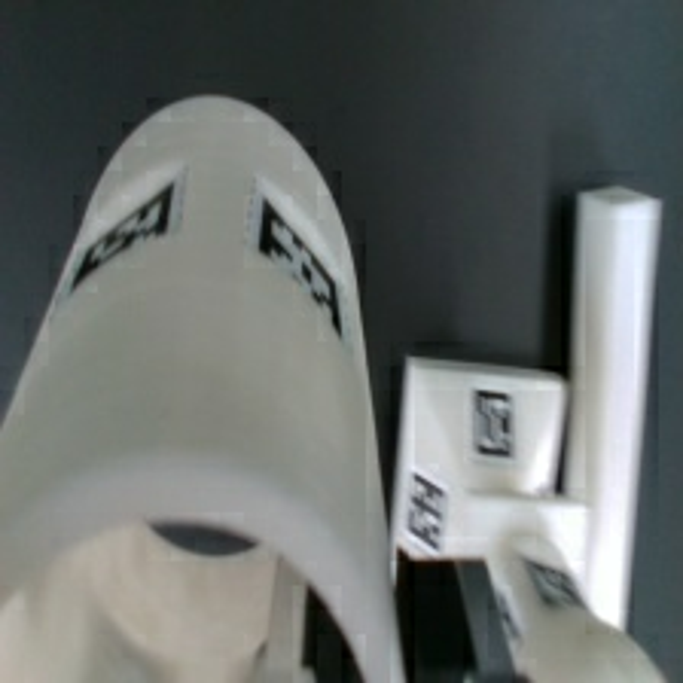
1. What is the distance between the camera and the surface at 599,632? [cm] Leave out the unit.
15.7
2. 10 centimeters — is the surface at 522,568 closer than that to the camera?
no
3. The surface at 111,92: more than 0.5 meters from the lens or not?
no
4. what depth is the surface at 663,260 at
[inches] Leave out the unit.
10.5
